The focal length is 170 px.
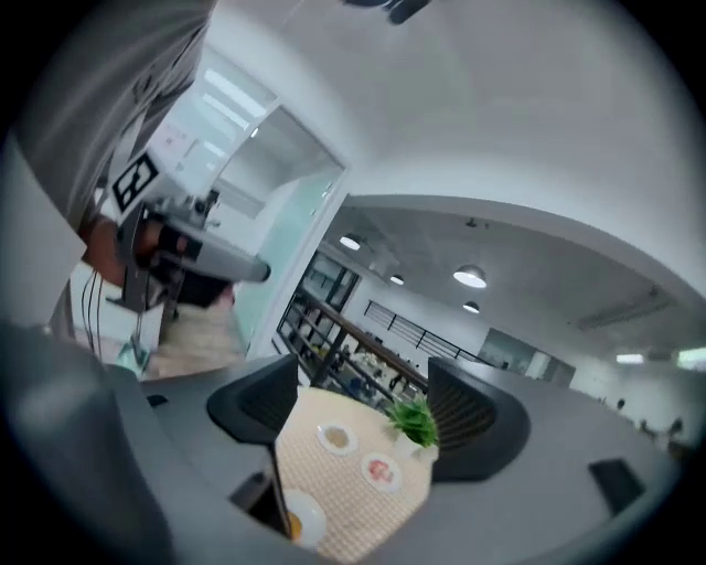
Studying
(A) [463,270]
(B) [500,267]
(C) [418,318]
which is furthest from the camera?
(C) [418,318]

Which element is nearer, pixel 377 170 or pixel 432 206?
pixel 432 206

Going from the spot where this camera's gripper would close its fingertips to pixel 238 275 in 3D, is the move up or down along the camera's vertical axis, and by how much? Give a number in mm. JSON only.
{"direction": "up", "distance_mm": 55}

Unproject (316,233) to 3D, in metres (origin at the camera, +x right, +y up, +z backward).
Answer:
(-0.417, 0.440, -1.583)

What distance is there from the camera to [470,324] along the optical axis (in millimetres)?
5348

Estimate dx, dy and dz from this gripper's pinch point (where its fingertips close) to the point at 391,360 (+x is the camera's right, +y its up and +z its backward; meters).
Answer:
(0.215, -0.470, -0.868)

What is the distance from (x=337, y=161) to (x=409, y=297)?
6.28m

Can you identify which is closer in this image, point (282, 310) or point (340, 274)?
point (282, 310)

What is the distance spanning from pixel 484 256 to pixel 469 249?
0.43m

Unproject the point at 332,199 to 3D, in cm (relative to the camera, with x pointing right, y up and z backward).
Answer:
(-26.0, 80.0, -158.2)

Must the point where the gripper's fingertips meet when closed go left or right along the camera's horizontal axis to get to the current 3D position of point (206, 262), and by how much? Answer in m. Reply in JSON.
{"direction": "left", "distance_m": 0.126}

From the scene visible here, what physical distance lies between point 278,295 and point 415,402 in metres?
1.43

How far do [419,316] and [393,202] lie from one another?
233.55 inches

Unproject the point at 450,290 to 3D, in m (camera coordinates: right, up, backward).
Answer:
(3.506, -0.494, -5.806)

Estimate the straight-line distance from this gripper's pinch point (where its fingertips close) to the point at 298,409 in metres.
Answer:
0.64

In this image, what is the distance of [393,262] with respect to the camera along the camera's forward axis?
5107 mm

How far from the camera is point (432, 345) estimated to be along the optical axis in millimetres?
5875

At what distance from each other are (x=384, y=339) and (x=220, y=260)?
7538mm

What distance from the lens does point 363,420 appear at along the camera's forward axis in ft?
1.97

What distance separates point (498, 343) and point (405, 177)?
640.0 cm

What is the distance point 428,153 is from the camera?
1.33 meters

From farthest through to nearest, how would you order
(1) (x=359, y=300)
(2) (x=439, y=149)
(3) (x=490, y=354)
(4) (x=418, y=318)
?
(1) (x=359, y=300) → (4) (x=418, y=318) → (3) (x=490, y=354) → (2) (x=439, y=149)

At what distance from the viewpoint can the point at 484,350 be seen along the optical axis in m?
4.77

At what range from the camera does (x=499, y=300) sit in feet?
15.30

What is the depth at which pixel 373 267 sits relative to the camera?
487.4 cm

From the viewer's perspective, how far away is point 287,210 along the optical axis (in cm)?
183.4

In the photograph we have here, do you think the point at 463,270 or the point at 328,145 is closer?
the point at 328,145
